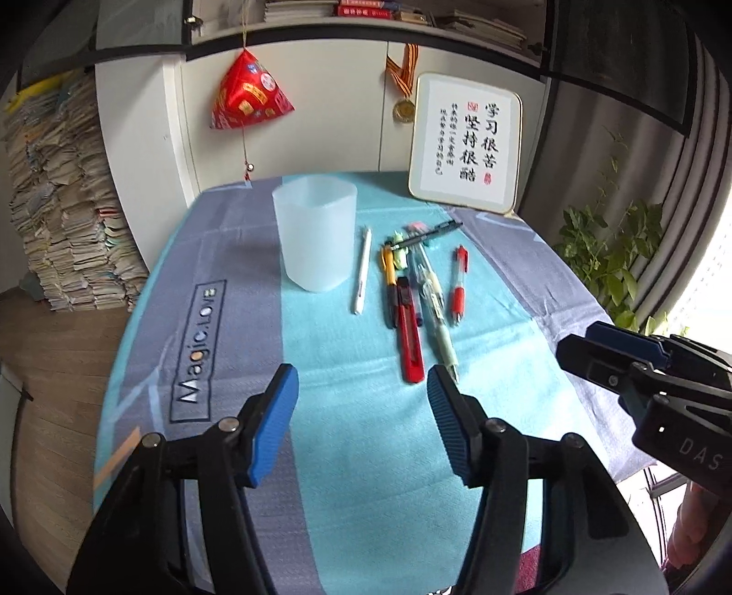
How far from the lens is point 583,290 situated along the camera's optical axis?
30.9 cm

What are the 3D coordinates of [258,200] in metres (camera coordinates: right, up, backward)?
(-0.182, 0.164, -0.423)

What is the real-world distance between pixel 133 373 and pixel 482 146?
56.5 centimetres

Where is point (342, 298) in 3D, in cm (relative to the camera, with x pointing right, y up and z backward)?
(-2.5, 0.1, -27.5)

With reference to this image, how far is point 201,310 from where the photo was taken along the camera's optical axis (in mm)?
250

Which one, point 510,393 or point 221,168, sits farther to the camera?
point 221,168

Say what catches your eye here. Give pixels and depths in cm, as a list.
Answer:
- cup [315, 234]: 23.3 cm

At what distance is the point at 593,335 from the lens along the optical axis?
12.6 centimetres

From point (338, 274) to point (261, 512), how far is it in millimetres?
223

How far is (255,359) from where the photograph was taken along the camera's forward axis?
8.52 inches

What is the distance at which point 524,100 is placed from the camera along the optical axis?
600 millimetres

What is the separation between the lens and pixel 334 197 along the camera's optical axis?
264mm

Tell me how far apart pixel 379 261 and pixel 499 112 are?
1.171 ft

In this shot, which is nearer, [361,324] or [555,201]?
[361,324]

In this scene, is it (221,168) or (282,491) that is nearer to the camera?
(282,491)

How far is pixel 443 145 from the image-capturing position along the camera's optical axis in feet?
1.326

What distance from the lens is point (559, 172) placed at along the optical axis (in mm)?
700

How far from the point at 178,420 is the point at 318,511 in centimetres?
12.6
